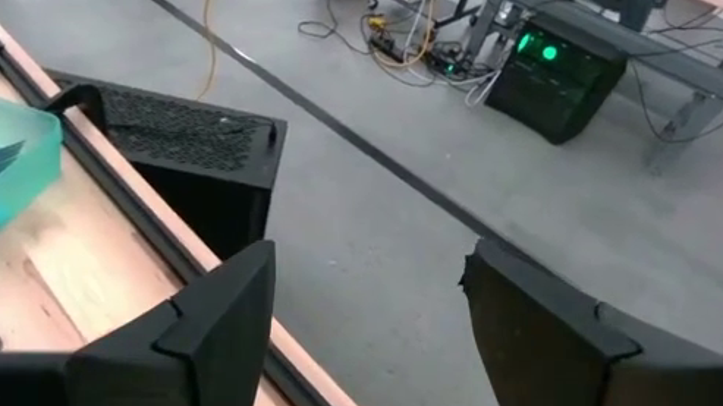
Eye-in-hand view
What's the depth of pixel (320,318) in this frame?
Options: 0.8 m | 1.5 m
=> 1.5 m
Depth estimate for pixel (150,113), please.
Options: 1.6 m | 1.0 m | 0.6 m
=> 1.0 m
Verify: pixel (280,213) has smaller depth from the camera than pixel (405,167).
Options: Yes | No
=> Yes
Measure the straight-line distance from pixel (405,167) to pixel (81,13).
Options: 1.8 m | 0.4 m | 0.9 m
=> 1.8 m
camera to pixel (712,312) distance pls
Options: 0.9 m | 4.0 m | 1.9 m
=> 1.9 m
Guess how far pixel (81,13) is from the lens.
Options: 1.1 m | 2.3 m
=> 2.3 m
